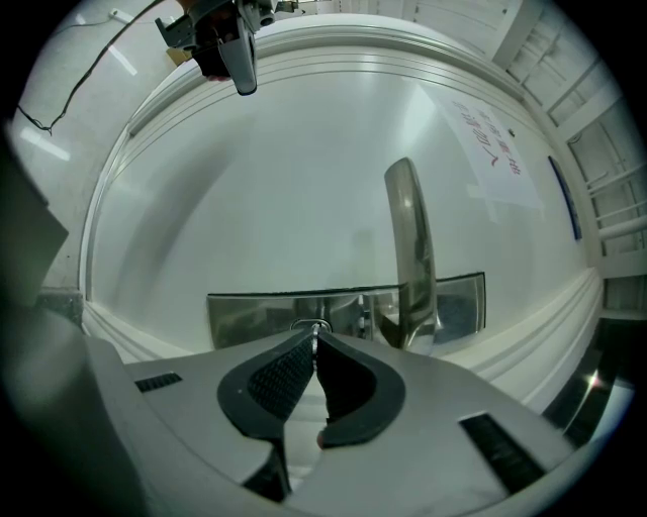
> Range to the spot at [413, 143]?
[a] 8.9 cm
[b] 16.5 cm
b
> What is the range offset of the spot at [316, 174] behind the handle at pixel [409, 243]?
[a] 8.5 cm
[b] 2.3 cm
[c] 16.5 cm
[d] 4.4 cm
a
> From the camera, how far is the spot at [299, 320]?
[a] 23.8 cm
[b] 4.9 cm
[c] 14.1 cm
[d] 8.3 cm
c
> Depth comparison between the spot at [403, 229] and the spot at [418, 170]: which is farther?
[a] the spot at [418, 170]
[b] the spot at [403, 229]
a
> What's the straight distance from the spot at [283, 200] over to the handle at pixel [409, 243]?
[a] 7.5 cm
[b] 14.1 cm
b
